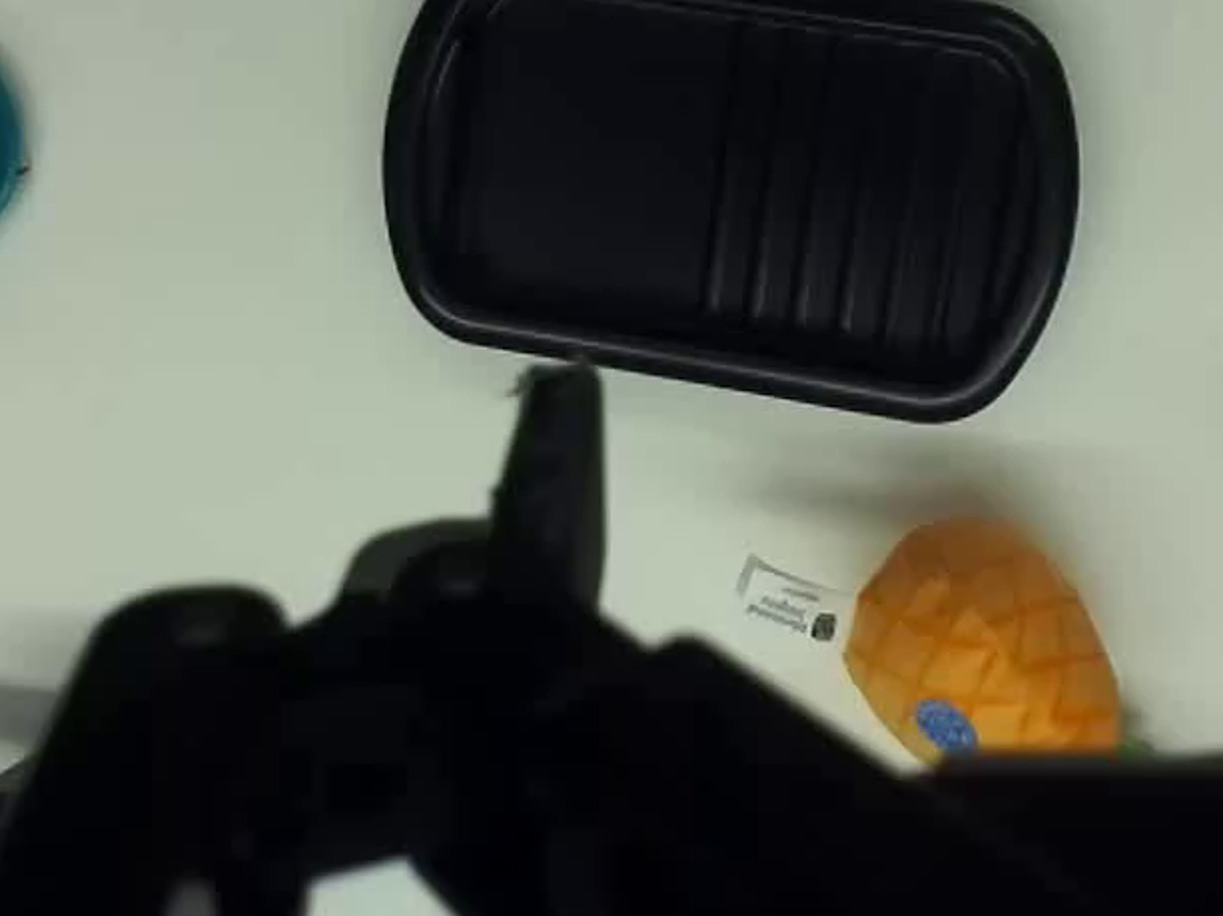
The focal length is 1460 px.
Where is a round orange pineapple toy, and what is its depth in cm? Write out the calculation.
Pixel: (974, 649)
Opposite edges: (848, 643), (1095, 632)
Size in pixels = √((1095 - 848)² + (643 - 632)²) = 247 px
Actual size ≈ 8.3 cm
Depth = focal length · actual size / size in pixels = 1460 · 8.3 / 247 = 49.1 cm
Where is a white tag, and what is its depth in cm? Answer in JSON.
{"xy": [787, 599], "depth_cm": 58.2}
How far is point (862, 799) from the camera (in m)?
0.085
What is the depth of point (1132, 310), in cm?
54.9
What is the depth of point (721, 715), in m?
0.092
